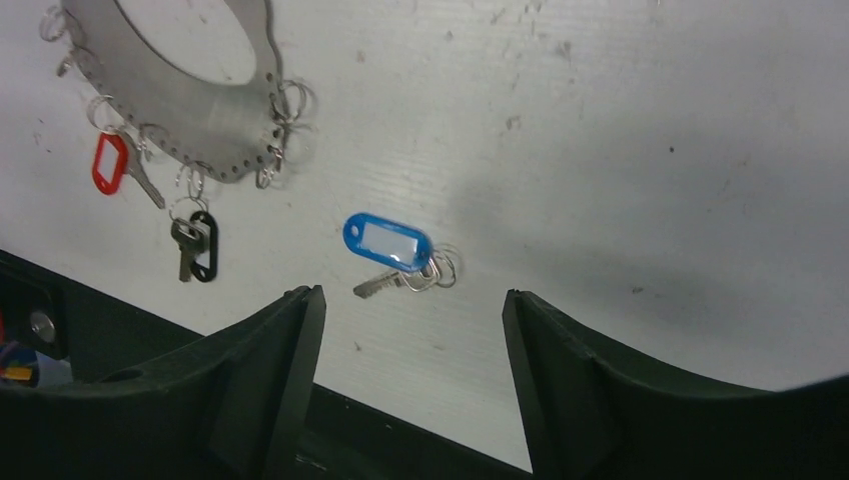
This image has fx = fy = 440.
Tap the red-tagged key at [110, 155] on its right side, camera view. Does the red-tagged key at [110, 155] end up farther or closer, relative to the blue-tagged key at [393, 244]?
farther
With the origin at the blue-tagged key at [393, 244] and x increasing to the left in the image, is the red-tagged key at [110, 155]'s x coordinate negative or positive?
positive
